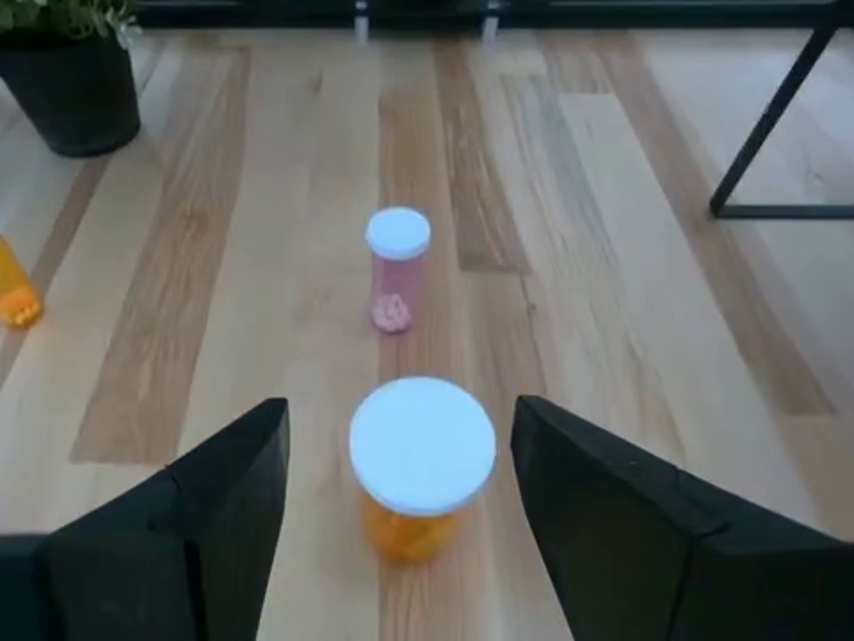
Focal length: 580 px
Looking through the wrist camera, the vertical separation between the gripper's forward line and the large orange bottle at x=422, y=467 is 4.5 cm down.
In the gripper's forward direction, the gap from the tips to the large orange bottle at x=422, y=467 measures 5.1 cm.
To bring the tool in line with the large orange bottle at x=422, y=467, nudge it right.
